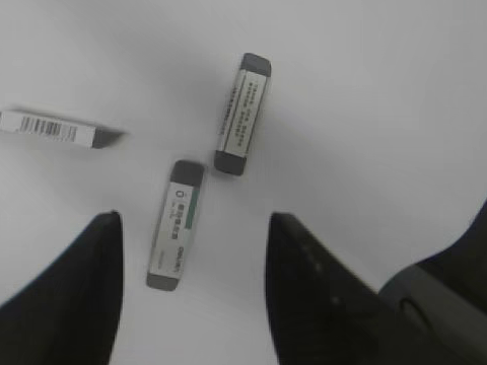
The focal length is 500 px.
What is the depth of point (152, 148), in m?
0.260
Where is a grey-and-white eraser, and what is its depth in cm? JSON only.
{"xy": [255, 72], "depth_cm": 26.4}
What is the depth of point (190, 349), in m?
0.257
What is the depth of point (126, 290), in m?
0.254
